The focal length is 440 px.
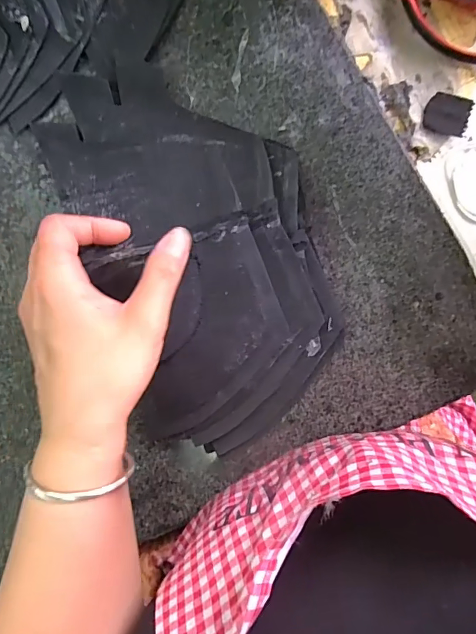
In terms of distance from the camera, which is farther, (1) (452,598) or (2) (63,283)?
(2) (63,283)

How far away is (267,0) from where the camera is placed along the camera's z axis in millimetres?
312

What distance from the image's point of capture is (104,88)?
307 millimetres

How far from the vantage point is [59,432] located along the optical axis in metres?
0.230

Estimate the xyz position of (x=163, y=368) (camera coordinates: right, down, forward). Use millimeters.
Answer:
(-51, 35, 302)

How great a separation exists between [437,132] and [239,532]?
30.1 cm

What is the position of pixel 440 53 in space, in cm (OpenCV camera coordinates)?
(14.7, -19.2, 32.0)

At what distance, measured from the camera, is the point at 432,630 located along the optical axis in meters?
0.174

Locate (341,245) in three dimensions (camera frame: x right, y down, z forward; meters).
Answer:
(0.074, -0.051, 0.316)

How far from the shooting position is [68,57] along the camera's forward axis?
1.063 ft

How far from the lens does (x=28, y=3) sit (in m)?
0.313

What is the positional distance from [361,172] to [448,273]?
94mm

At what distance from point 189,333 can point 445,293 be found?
18.2cm

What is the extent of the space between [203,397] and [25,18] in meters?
0.299

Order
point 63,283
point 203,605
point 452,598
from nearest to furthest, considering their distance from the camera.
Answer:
point 452,598, point 203,605, point 63,283

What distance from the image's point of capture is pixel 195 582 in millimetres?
224

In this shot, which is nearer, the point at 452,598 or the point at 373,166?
the point at 452,598

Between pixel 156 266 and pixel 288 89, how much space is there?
0.170 m

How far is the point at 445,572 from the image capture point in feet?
0.618

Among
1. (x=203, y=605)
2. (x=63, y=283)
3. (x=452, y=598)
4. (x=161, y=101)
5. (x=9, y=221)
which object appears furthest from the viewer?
(x=9, y=221)

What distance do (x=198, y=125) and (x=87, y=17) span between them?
0.389 feet

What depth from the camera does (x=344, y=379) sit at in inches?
12.63

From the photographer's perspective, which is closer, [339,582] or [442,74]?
[339,582]
